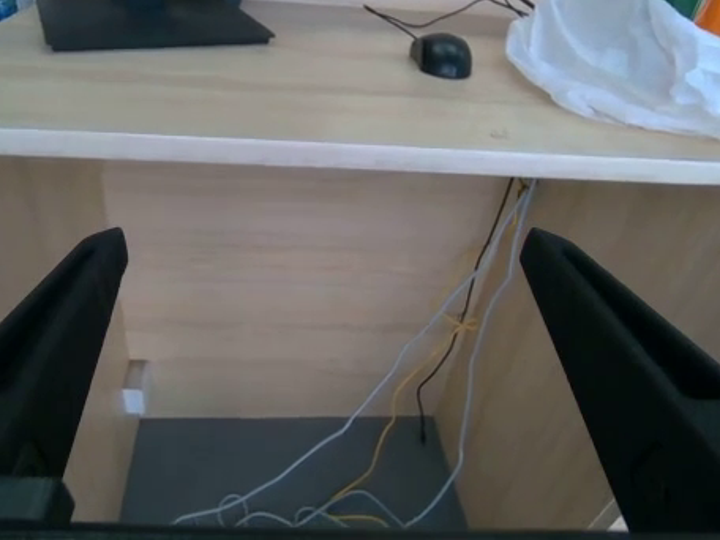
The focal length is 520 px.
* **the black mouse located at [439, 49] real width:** 5.8 cm
